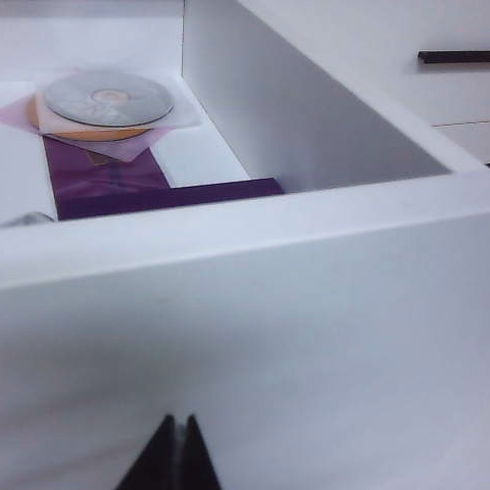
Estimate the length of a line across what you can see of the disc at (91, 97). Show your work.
Real size ≈ 12.1 cm
Edge pixels: (44, 93), (172, 105)
Apparent size = sqrt((172 - 44)^2 + (105 - 93)^2) = 129 px
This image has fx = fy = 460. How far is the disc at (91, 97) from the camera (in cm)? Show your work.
Distance from the camera = focal length * real size / apparent size = 460 * 12.1 / 129 = 43.1 cm
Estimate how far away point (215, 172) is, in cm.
37.8
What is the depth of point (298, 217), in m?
0.117
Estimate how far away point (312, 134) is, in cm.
27.3
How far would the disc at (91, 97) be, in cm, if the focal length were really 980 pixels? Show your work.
Distance from the camera = focal length * real size / apparent size = 980 * 12.1 / 129 = 91.9 cm
